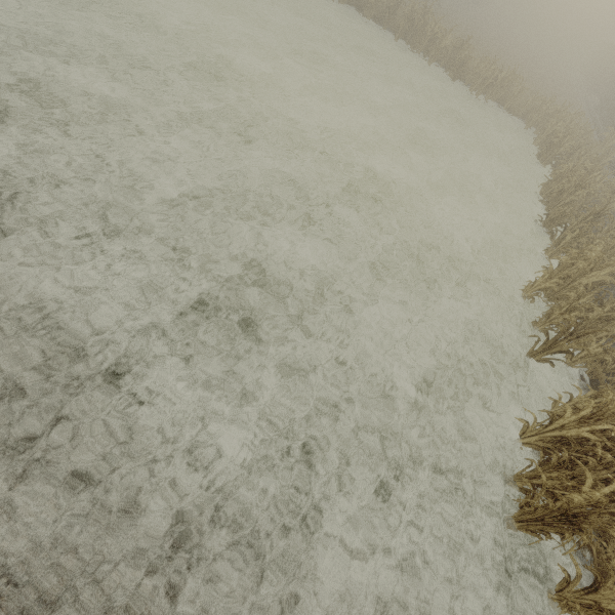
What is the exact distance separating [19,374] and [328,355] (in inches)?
149

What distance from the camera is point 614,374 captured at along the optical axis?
7027 mm

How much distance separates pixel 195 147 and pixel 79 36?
3906 mm

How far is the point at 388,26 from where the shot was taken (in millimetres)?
19662

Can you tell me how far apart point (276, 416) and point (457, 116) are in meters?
18.2

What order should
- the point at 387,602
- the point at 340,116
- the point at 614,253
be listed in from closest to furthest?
the point at 387,602, the point at 614,253, the point at 340,116

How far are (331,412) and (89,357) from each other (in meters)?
3.12

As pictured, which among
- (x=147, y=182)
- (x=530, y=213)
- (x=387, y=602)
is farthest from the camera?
(x=530, y=213)

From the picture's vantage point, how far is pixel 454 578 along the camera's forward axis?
4100 millimetres

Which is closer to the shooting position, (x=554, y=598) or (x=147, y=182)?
(x=554, y=598)

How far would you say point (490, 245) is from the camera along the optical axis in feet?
32.3

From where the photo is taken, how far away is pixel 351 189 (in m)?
8.38

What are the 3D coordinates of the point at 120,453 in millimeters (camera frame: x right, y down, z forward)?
(-1935, 1504, 3371)

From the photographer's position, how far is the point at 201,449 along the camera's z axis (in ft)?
12.2

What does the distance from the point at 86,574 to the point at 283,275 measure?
14.2 feet

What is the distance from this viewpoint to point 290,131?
8751 mm

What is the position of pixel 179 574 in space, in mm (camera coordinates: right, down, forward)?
(-1190, 2479, 3071)

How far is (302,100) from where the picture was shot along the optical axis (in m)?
10.2

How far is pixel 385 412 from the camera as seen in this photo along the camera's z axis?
16.5 feet

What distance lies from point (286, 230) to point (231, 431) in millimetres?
3928

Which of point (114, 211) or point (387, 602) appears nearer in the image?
point (387, 602)

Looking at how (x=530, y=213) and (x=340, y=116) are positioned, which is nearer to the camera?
(x=340, y=116)

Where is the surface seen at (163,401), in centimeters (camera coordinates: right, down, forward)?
(-168, 109, 381)
